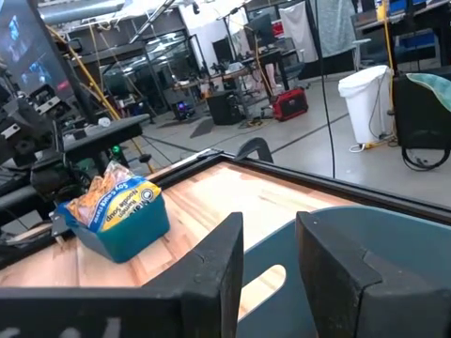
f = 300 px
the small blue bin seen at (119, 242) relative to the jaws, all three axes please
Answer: left: 8.2 in, down: 8.6 in, forward: 12.2 in
